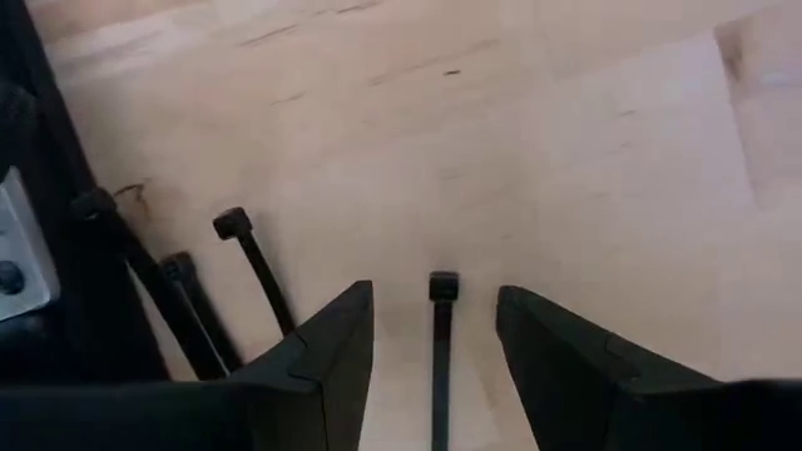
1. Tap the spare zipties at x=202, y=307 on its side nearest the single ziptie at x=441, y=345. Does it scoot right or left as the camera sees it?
left
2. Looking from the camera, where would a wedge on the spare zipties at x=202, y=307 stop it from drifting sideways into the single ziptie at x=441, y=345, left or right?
right
